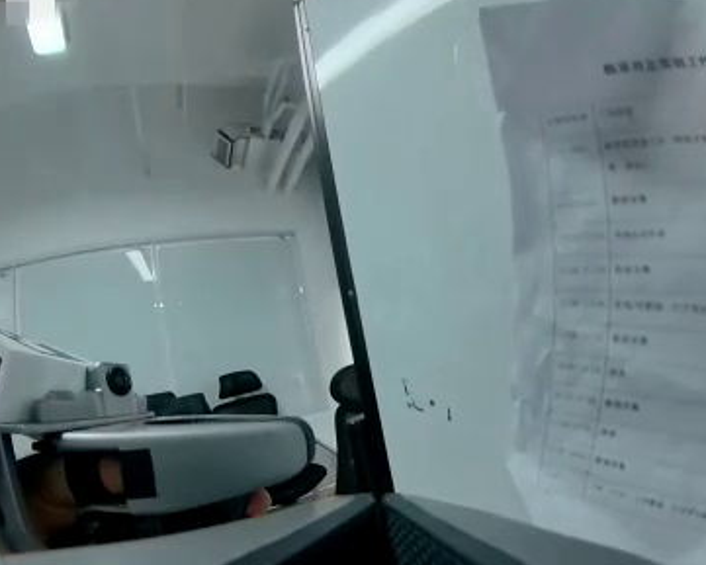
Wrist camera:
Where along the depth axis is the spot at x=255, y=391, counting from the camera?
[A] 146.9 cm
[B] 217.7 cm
[B] 217.7 cm
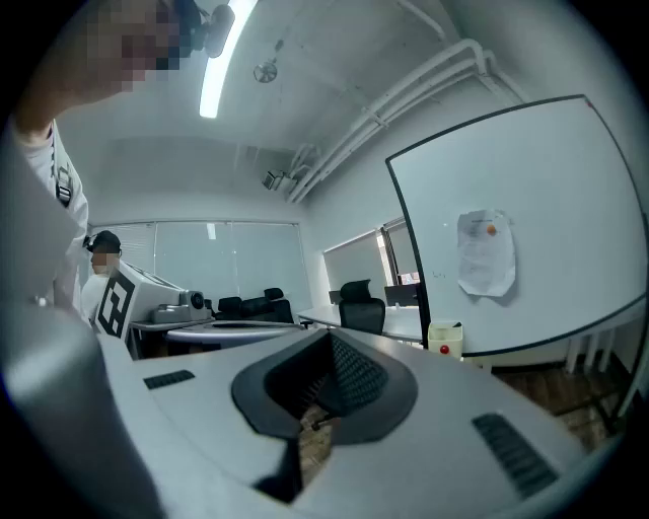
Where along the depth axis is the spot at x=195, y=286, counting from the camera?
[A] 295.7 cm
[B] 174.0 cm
[B] 174.0 cm
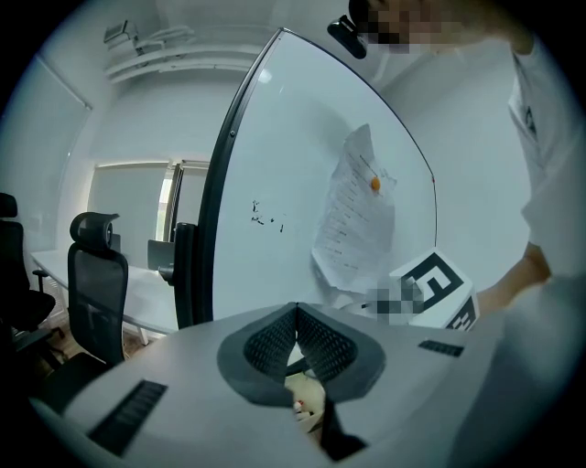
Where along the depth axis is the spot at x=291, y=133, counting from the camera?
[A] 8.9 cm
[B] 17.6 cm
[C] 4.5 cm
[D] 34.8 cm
[B] 17.6 cm
